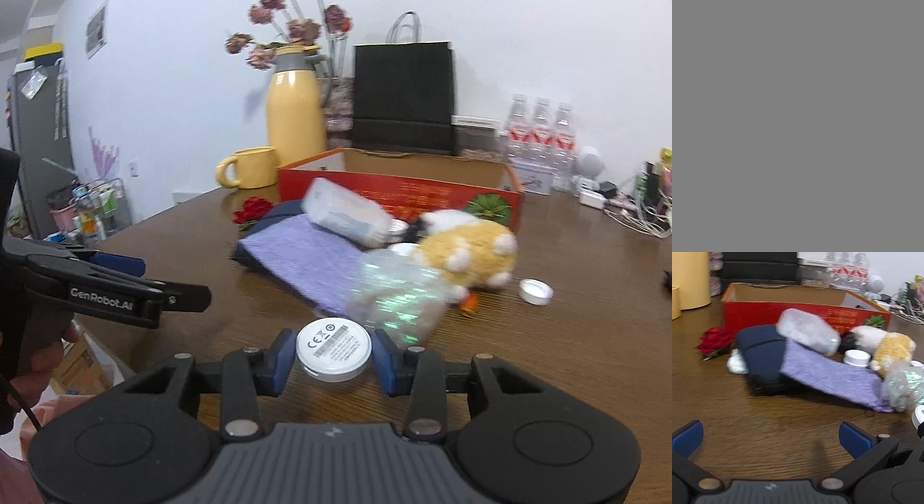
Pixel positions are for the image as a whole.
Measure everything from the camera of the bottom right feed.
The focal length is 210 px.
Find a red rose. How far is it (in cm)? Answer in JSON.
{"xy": [715, 340], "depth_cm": 29.5}
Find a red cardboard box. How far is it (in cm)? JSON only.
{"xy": [757, 314], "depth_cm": 33.9}
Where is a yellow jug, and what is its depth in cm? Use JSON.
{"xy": [686, 265], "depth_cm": 47.2}
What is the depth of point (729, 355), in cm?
31.7
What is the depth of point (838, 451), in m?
0.18
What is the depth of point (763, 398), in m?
0.24
